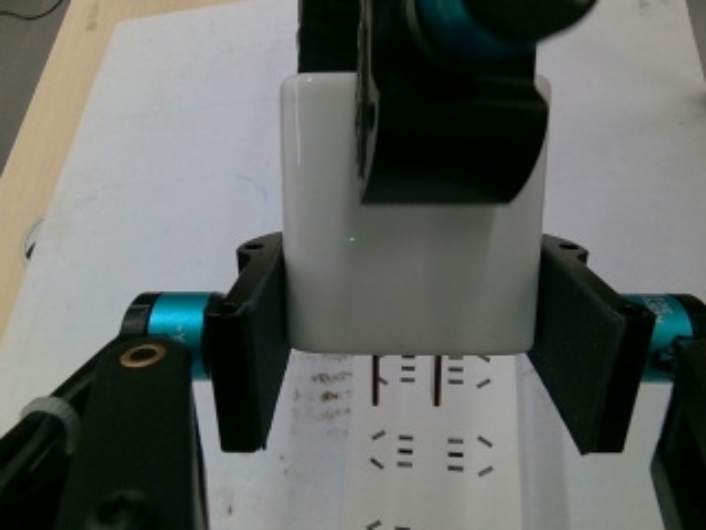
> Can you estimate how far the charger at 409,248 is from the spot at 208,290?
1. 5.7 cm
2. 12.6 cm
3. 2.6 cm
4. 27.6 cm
4
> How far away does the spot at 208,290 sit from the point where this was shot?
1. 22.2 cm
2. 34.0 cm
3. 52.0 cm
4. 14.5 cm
2
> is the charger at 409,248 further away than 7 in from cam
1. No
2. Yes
1
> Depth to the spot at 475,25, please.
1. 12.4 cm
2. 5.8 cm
2
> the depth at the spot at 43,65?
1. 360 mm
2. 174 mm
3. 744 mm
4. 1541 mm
4
